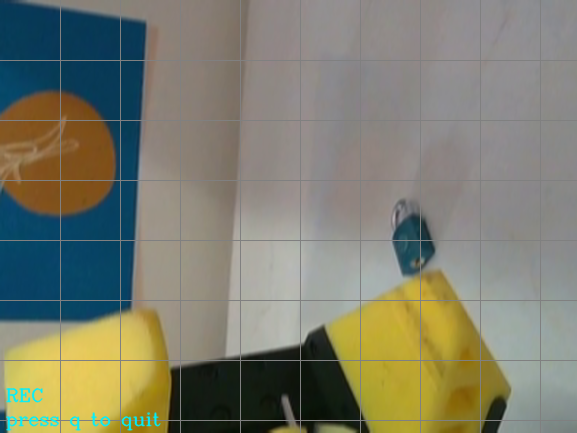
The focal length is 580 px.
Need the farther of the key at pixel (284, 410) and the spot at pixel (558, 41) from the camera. The spot at pixel (558, 41).
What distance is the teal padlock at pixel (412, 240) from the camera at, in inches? 12.0 inches.
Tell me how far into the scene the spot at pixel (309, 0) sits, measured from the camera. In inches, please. 21.1 inches.
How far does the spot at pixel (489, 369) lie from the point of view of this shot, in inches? 5.3 inches.
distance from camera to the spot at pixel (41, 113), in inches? 30.1 inches.
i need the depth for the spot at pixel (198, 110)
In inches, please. 31.9 inches.
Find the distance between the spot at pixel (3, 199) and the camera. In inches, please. 29.8 inches.
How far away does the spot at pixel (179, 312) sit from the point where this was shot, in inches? 32.4 inches.
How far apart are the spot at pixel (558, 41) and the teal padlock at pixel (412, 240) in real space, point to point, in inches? 4.8 inches.
